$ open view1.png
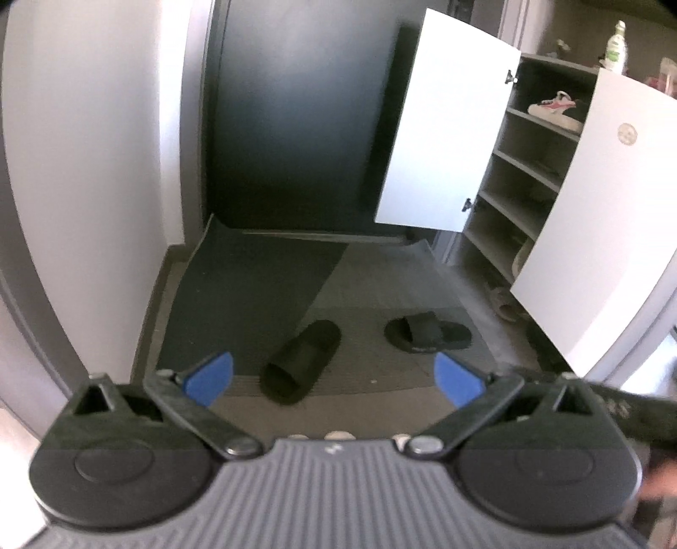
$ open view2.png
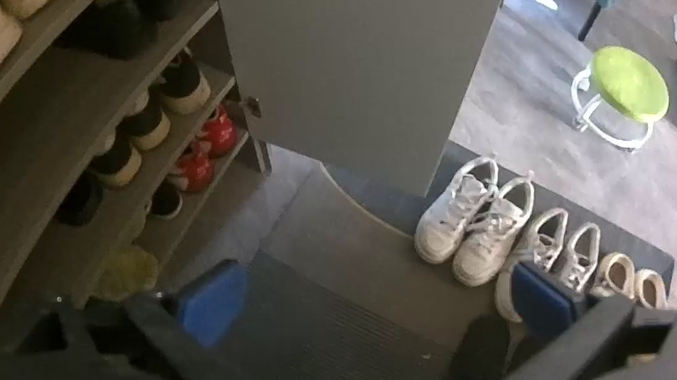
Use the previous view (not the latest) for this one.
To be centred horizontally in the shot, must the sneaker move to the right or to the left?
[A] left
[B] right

A

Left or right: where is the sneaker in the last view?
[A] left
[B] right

B

